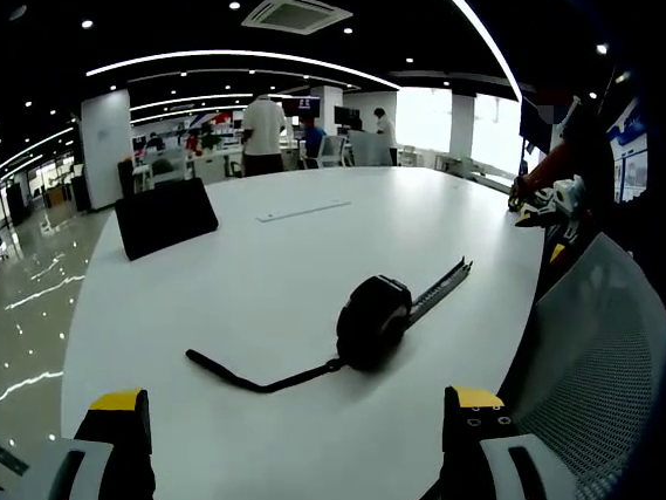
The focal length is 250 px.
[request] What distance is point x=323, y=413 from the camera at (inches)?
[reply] 7.5 inches, roughly.
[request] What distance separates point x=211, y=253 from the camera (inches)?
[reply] It's 17.2 inches away.
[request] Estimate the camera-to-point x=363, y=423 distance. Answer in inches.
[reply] 7.2 inches from the camera.
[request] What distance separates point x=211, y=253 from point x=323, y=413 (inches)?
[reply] It comes to 14.3 inches.
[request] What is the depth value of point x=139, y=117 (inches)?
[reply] I'd estimate 180.8 inches.
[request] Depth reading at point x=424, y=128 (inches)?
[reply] It's roughly 213.4 inches from the lens.
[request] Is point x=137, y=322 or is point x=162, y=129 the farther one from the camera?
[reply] My answer is point x=162, y=129.
